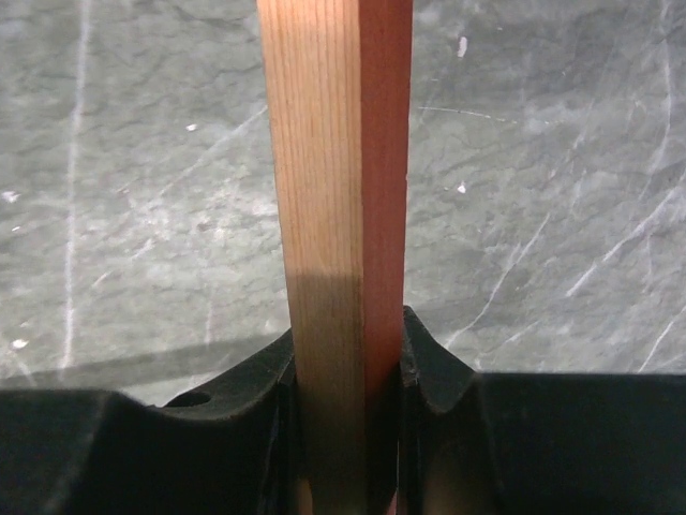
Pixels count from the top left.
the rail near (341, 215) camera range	7.4 centimeters
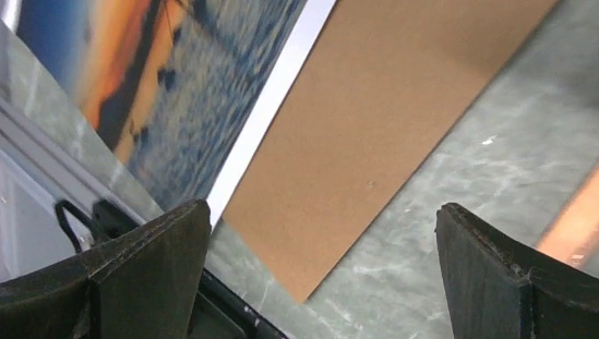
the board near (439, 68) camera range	22.0 centimeters
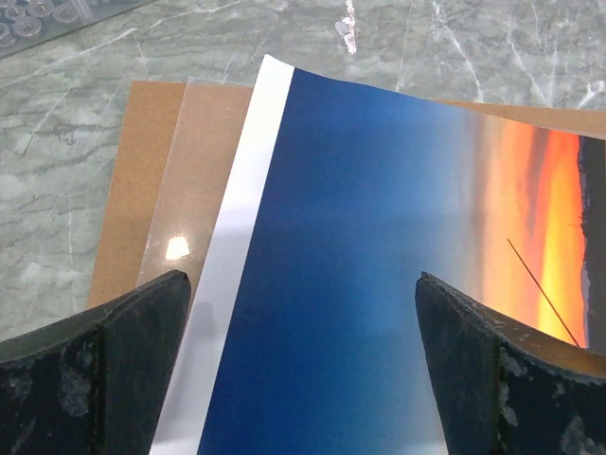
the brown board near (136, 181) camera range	18.7 centimeters
